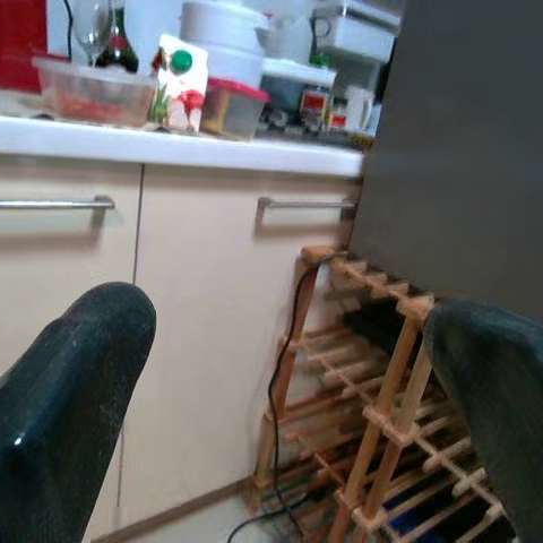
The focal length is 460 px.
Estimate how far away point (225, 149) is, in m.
0.649
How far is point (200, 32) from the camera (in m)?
0.918
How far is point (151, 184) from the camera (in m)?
0.615
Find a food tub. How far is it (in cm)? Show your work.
Position in the image: (98, 95)
Edge pixels: (41, 86), (151, 101)
Apparent size = √((151 − 41)² + (101 − 86)²) = 111 px
Actual size ≈ 12.9 cm
Distance from the camera = focal length × actual size / apparent size = 460 × 12.9 / 111 = 53.5 cm
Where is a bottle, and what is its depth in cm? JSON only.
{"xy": [119, 53], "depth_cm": 91.3}
